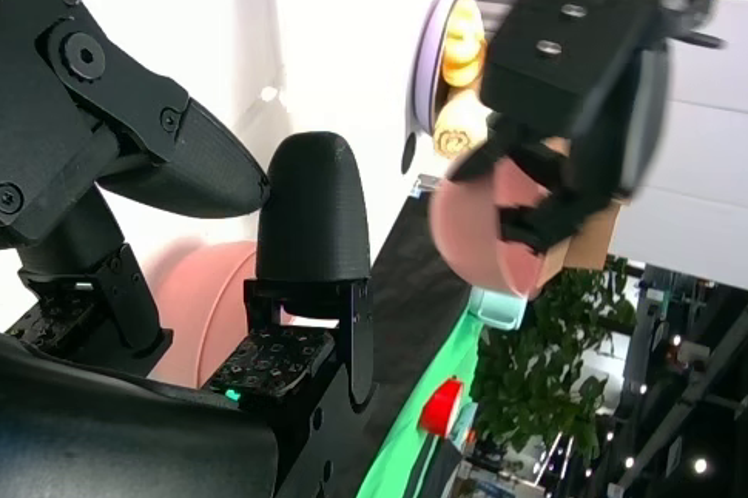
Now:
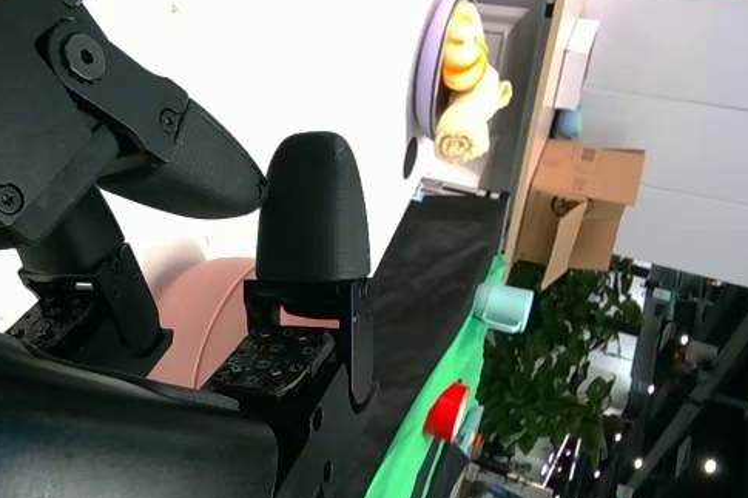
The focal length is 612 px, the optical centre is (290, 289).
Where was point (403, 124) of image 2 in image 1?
[402, 119]
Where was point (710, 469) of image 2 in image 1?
[700, 469]
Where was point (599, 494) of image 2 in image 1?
[590, 492]
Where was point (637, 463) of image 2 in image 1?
[629, 462]
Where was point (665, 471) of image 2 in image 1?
[656, 470]
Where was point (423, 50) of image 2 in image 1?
[423, 46]
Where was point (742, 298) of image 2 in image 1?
[735, 299]
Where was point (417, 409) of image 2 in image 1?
[411, 405]
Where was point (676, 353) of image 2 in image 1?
[668, 353]
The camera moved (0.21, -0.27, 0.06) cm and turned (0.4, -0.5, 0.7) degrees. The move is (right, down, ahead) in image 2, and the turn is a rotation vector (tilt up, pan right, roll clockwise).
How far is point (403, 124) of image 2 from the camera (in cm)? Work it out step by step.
Same point in image 1: (402, 119)
Lens distortion: small
Corrected for the turn = (402, 119) rotated by (-0.4, 0.5, -0.7) degrees = (405, 122)
Parallax in x = 405 - 403 = 2 px, too small to triangulate
Estimated depth ≈ 71.1 cm
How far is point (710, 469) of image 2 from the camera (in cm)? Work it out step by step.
Same point in image 1: (700, 469)
Lens distortion: small
Corrected for the turn = (700, 469) rotated by (-0.4, 0.5, -0.7) degrees = (711, 470)
Parallax in x = 711 - 710 = 1 px, too small to triangulate
Estimated depth ≈ 509.2 cm
